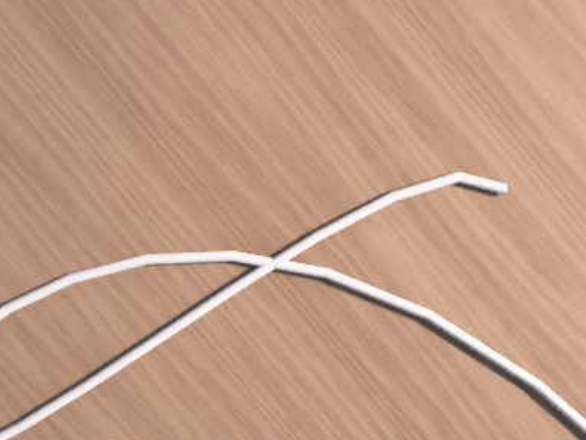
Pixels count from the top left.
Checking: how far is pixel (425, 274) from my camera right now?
about 19.0cm
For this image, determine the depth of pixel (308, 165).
about 18.8cm
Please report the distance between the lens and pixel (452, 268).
about 19.1cm
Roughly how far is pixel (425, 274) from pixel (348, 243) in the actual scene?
about 2.4cm
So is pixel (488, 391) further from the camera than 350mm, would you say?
no
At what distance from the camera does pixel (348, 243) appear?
about 18.9cm
